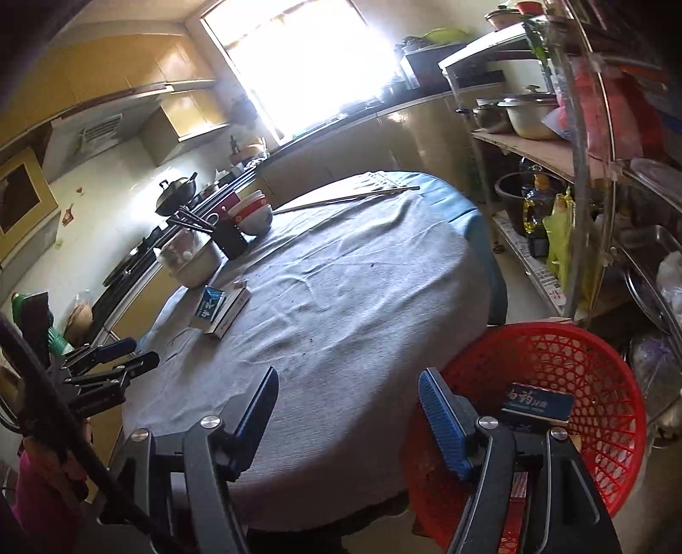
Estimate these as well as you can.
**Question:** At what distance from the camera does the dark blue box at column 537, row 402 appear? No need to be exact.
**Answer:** around 23cm

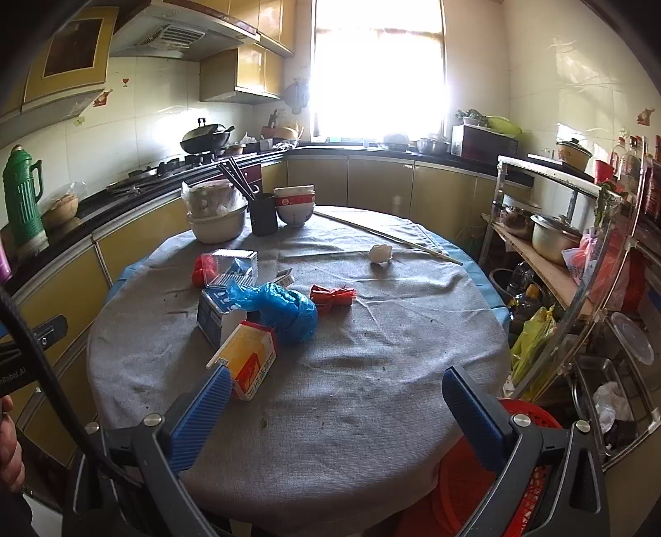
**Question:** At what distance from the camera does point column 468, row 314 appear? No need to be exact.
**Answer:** around 38cm

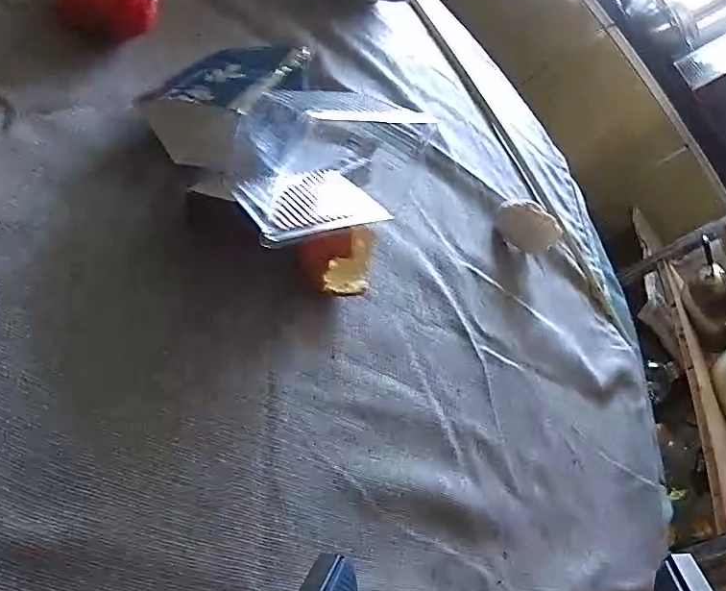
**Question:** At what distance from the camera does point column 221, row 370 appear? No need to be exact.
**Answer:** around 24cm

